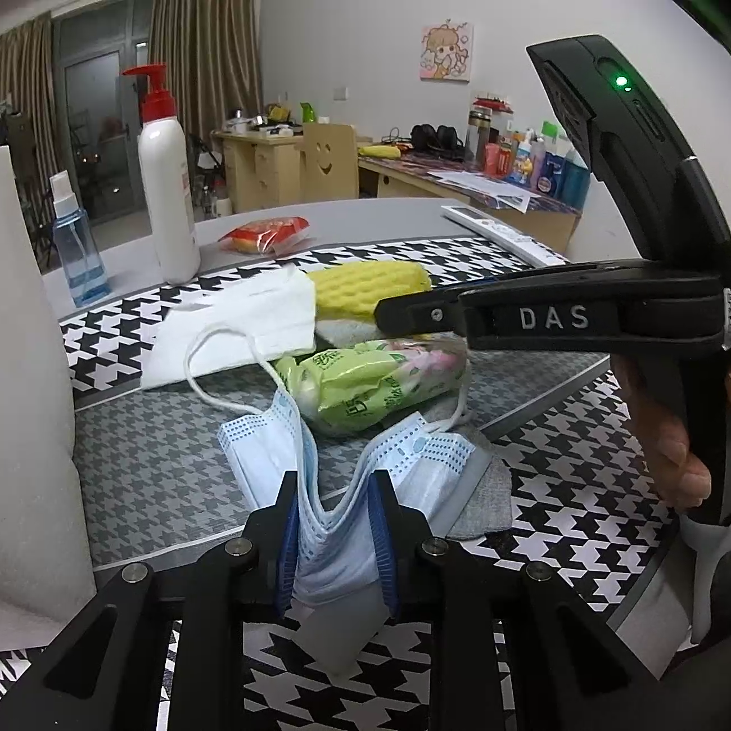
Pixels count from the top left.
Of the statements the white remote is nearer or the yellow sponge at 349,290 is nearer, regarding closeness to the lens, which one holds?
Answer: The yellow sponge is nearer
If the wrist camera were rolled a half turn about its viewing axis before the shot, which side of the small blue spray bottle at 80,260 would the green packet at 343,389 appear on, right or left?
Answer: Left
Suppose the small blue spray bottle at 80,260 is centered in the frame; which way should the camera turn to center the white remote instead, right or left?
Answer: Right
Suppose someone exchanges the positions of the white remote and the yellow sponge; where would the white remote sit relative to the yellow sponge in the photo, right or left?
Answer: Left
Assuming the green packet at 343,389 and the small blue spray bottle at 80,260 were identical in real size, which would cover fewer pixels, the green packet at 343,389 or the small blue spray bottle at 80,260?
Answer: The small blue spray bottle
